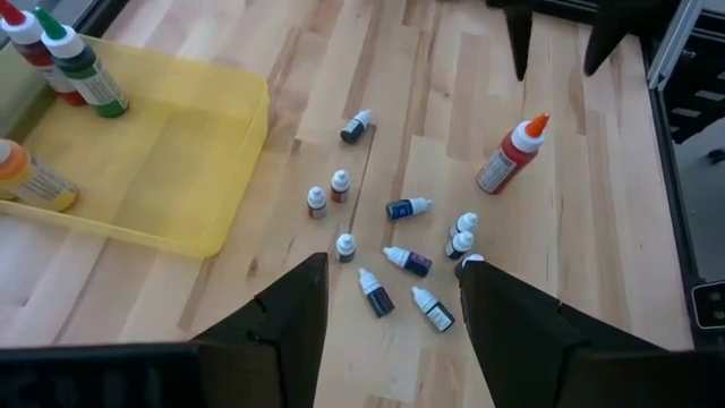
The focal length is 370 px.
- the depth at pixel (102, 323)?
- ~319 millimeters.
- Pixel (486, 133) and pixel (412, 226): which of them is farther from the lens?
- Pixel (486, 133).
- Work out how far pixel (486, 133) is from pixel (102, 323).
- ~447 millimeters.
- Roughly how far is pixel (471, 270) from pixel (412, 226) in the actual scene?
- ~292 millimeters.
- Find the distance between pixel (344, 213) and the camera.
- ~388 millimeters.
